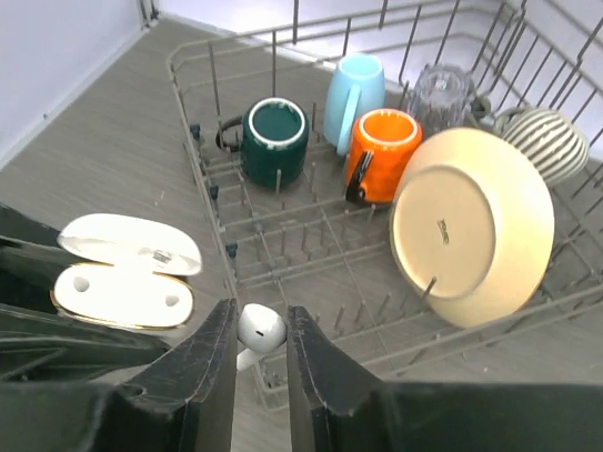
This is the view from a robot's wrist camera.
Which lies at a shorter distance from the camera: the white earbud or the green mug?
the white earbud
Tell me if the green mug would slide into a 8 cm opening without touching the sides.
no
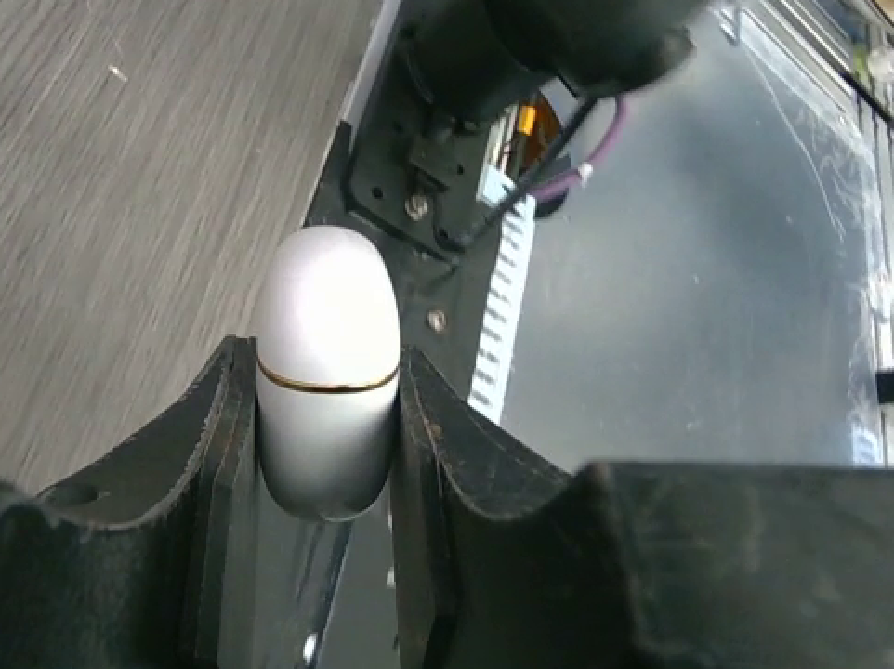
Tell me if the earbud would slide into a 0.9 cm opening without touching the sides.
no
